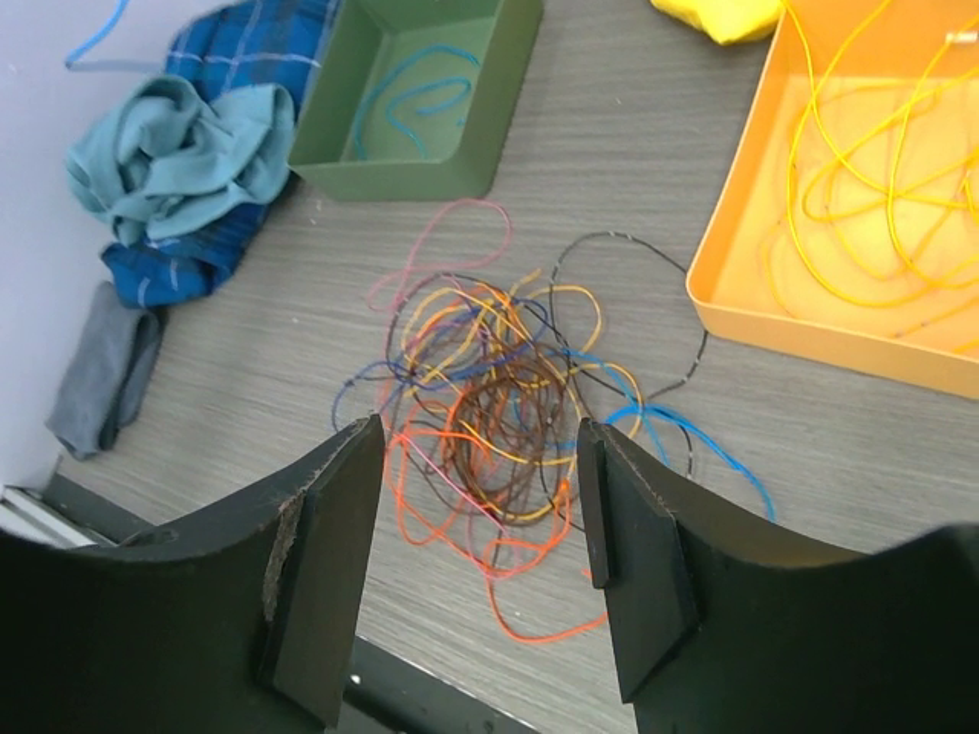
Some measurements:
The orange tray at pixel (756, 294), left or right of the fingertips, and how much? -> right: 166 millimetres
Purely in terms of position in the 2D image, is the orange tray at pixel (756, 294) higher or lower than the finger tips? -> higher
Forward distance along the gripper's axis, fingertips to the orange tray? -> roughly 190 millimetres
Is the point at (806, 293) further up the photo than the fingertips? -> yes
